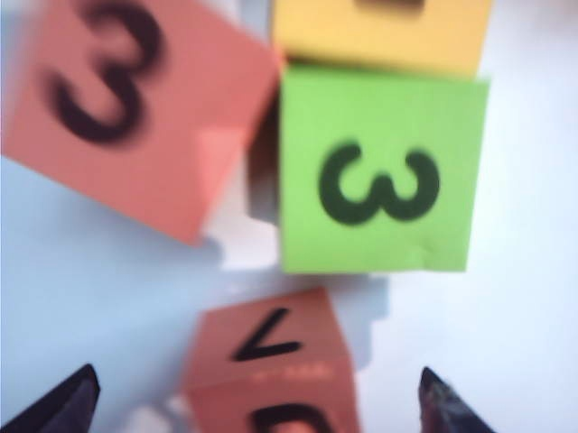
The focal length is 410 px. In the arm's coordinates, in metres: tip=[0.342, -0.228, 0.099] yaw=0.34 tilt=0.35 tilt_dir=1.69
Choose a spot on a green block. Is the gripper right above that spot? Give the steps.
Green block: at (380, 148)
Where the gripper would land: (259, 285)
Error right in the picture ~ 0.030 m
Error up in the picture ~ 0.054 m
Picture right, in the arm's axes = (cos(yaw), sin(yaw)) = (cos(0.34), sin(0.34)) = (0.943, 0.333)
Picture up, in the arm's axes = (-sin(yaw), cos(yaw)) = (-0.333, 0.943)
Move = error right * picture right + error up * picture up = 0.030 * (0.943, 0.333) + 0.054 * (-0.333, 0.943) = (0.010, 0.061) m
New position = tip + move = (0.342, -0.228) + (0.010, 0.061) = (0.352, -0.167) m
Distance to move = sqrt(0.010**2 + 0.061**2) = 0.062 m
Lined up (within 0.02 m)? 0.062 >= 0.02, so no
